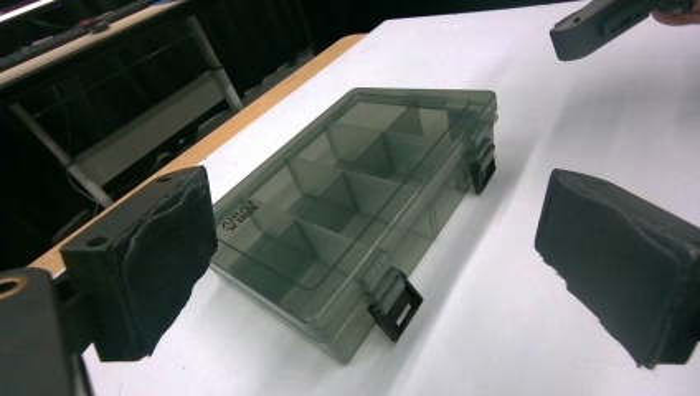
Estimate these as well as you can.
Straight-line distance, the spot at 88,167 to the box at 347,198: 156 cm.
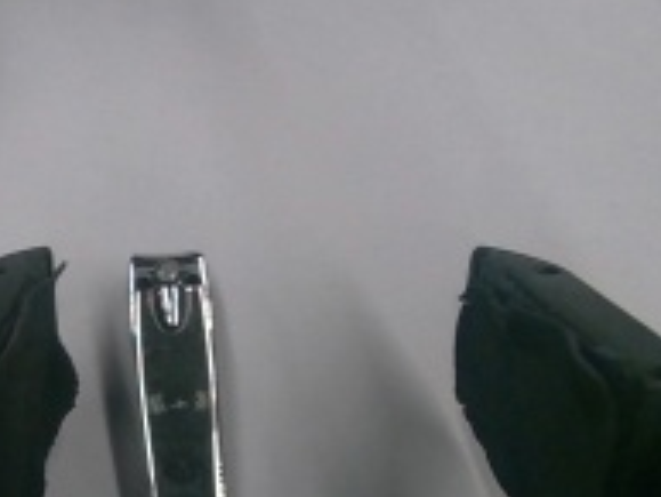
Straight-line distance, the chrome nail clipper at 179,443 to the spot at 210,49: 8 cm.
